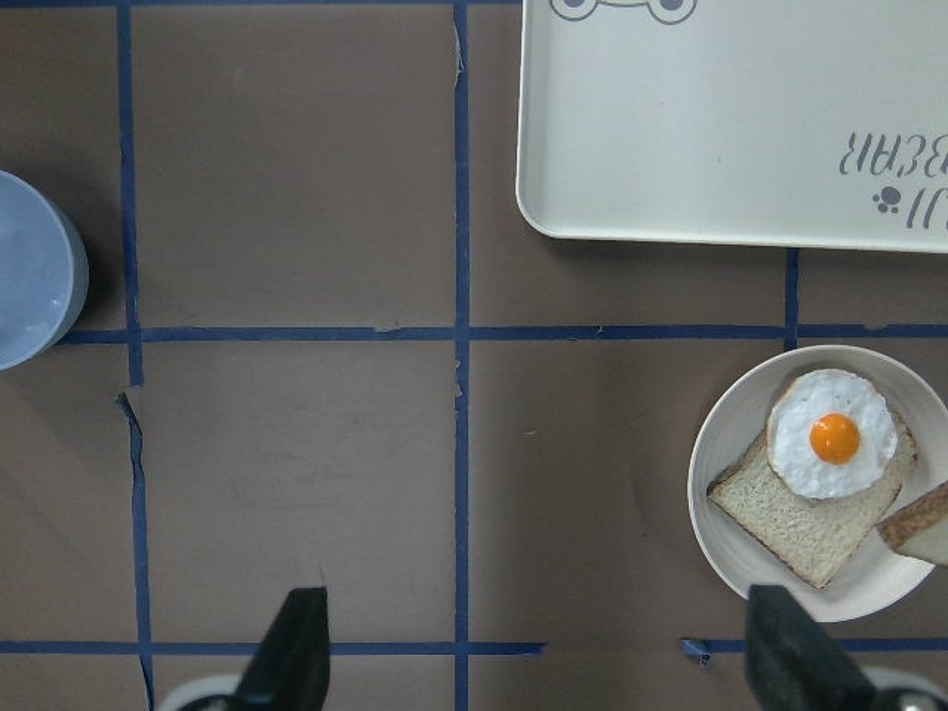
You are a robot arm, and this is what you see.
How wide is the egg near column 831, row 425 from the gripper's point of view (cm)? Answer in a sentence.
The physical width of the egg near column 831, row 425 comes out to 9.3 cm.
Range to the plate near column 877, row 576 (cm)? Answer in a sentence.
From the viewpoint of this photo, the plate near column 877, row 576 is 50.1 cm away.
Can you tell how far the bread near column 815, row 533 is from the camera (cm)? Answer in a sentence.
The bread near column 815, row 533 lies at roughly 49.4 cm from the camera.
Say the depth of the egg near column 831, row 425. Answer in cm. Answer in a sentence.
The depth of the egg near column 831, row 425 is 47.8 cm.
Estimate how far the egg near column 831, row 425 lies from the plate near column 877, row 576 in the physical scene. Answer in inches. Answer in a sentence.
The distance separating the plate near column 877, row 576 and the egg near column 831, row 425 is roughly 4.9 in.
